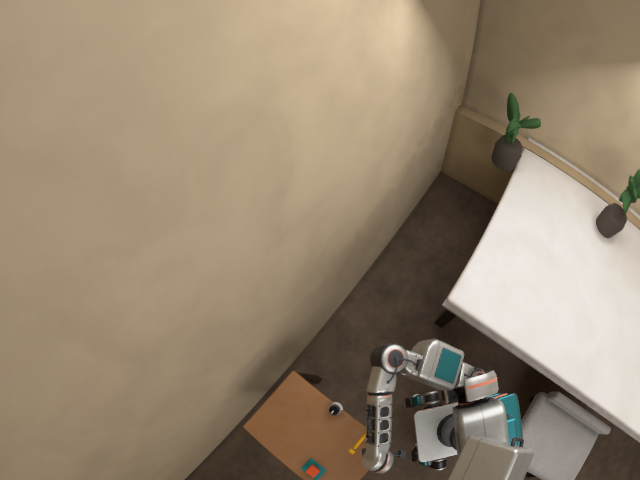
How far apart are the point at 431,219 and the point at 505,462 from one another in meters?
2.152

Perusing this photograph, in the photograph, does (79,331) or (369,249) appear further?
(369,249)

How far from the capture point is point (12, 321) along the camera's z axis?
0.346 meters

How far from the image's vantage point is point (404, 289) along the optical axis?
2234mm

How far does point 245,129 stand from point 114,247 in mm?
383

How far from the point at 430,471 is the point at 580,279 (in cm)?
161.9

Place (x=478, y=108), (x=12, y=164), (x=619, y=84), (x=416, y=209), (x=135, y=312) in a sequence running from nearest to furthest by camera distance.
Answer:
(x=12, y=164) → (x=135, y=312) → (x=619, y=84) → (x=478, y=108) → (x=416, y=209)

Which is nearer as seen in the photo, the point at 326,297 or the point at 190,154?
the point at 190,154

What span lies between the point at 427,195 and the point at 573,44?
1.784m

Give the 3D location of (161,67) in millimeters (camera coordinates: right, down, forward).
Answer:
(-265, -288, 397)

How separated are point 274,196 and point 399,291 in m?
1.640

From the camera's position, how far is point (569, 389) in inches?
43.54

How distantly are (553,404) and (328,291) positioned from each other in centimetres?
169.9

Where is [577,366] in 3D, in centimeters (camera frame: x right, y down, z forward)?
(140.6, 69.1, 111.2)

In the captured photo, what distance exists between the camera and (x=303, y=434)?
3.947 feet

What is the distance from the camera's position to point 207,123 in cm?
54.5

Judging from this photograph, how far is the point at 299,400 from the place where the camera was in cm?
128.3

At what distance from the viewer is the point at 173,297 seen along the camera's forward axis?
73.3 centimetres

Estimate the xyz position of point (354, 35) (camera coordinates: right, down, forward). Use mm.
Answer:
(98, -583, 717)

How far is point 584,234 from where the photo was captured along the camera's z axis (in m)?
1.428

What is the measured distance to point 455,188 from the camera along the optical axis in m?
2.569

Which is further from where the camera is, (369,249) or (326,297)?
(369,249)

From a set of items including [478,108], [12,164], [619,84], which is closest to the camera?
[12,164]
